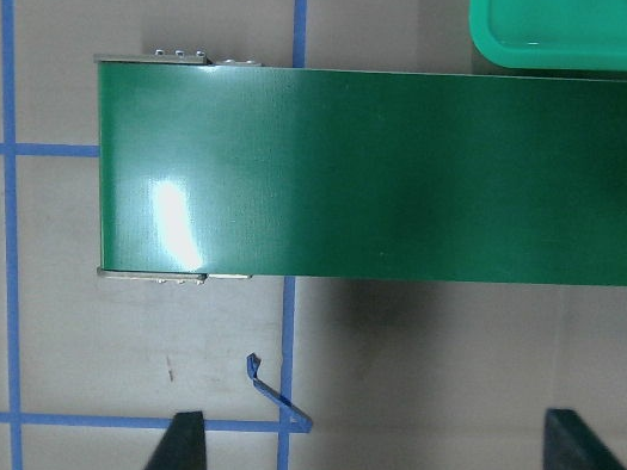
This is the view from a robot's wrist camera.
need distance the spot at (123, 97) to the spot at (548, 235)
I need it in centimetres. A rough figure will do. ~32 cm
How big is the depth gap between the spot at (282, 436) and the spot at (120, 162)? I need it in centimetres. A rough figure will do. ~10 cm
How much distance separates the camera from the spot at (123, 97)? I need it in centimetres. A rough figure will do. ~39 cm
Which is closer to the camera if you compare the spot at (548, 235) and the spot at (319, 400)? the spot at (548, 235)
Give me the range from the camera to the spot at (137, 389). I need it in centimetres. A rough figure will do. ~50 cm
